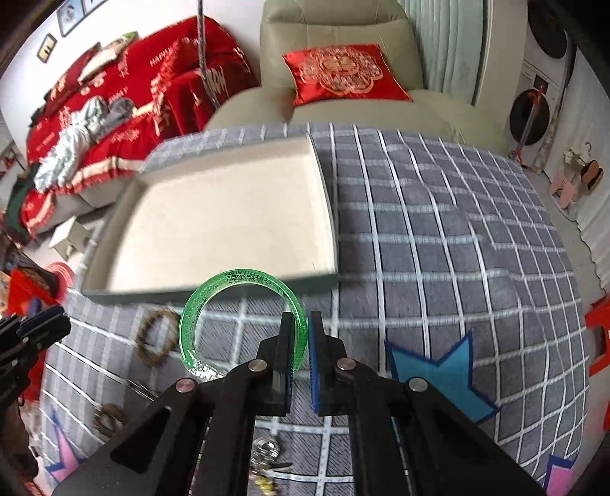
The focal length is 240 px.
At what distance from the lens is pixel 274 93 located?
0.692 m

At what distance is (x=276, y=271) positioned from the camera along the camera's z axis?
0.212 meters

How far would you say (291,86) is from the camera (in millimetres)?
814

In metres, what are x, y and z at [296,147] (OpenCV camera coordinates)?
(-0.003, -0.153, 0.293)

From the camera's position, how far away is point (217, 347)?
18.1 cm

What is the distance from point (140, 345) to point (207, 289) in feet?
0.423

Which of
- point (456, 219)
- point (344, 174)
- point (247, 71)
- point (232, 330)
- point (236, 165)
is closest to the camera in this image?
point (232, 330)

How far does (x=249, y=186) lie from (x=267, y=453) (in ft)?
0.925

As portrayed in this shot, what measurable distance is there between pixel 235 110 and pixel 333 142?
17.62 inches

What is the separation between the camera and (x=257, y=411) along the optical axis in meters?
0.061

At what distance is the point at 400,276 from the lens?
199 mm

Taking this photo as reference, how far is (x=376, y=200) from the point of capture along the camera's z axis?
0.821ft

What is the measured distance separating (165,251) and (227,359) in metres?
0.146

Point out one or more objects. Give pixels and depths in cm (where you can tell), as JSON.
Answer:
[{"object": "grey checked cloth", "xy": [439, 237], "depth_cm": 21.7}, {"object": "red cushion", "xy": [343, 73], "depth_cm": 61.5}, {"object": "green bangle", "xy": [198, 309]}, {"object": "tray", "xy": [328, 214], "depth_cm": 20.4}, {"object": "blue felt star", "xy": [439, 378], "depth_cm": 14.8}, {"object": "braided rope bracelet", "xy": [154, 340]}]

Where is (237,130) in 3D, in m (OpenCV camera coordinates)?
(-0.114, -0.242, 0.379)

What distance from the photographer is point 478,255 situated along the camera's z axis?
19.8cm

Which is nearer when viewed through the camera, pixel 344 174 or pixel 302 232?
pixel 302 232
